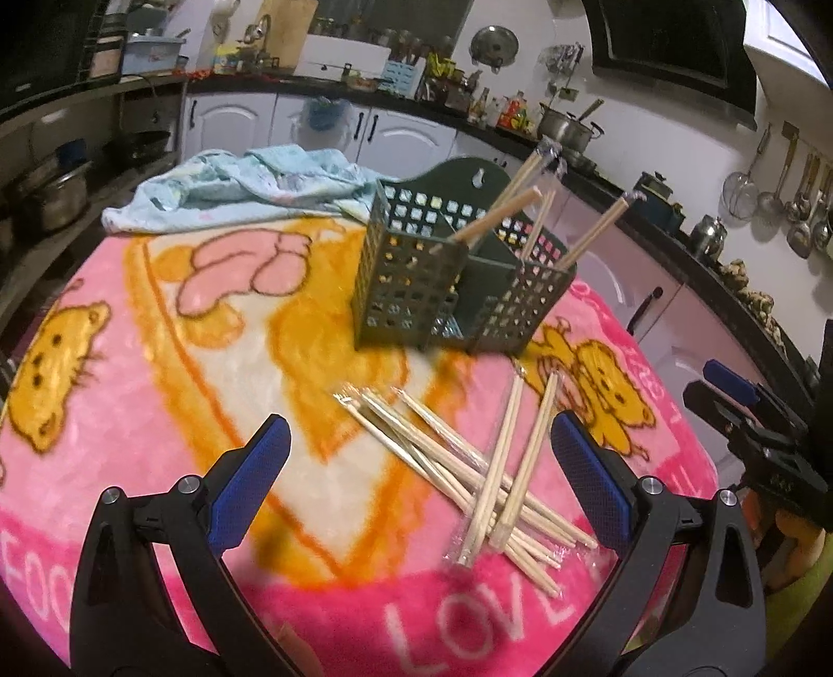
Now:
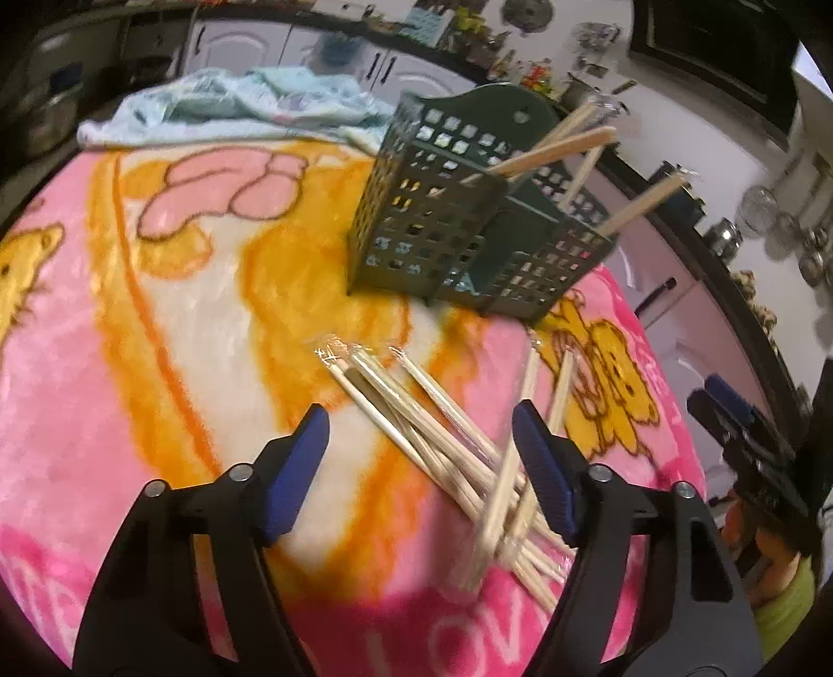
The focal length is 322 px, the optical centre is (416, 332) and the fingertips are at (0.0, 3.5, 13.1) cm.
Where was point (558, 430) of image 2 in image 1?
[541, 442]
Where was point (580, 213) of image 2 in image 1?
[543, 253]
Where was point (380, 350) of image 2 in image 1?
[384, 390]
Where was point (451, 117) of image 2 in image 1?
[419, 194]
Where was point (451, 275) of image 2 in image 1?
[437, 324]
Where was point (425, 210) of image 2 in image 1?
[405, 278]
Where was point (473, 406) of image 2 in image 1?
[464, 427]
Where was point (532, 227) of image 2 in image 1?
[497, 275]
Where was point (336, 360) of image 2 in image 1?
[350, 401]
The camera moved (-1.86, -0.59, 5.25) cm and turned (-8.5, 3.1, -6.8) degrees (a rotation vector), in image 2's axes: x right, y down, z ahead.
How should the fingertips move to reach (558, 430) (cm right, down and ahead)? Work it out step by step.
Match in image 1: (541, 442)
Lens distortion: noticeable, but triangulation still works here
Corrected for the turn = (541, 442) rotated by (8.5, -3.1, 6.8) degrees = (507, 402)
Parallax in x = 507 − 558 = -51 px
Pixels from centre = 507 − 416 = 91 px
Depth = (focal length × move right − pixels from centre × move ahead) / parallax = (322 × (-1.86) − 91 × 5.25) / (-51) = (-598.92 − 477.75) / (-51) = -1076.67 / (-51) = 21.1 cm
Right of the camera ≈ 10.4 cm
Down from the camera ≈ 7.2 cm
From the fingertips = (right, down, depth) − fingertips = (10.4, 7.2, 21.1) − (0.0, 3.5, 13.1) = (10.4, 3.7, 8.0) cm
Between the fingers? no
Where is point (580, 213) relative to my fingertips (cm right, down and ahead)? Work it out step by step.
Match in image 1: (543, 253)
Lens distortion: too large to triangulate
Depth ≈ 23.7 cm
Right of the camera ≈ 14.1 cm
Down from the camera ≈ -10.2 cm
From the fingertips = (right, down, depth) − fingertips = (14.1, -10.2, 23.7) − (0.0, 3.5, 13.1) = (14.1, -13.7, 10.6) cm
Between the fingers? no
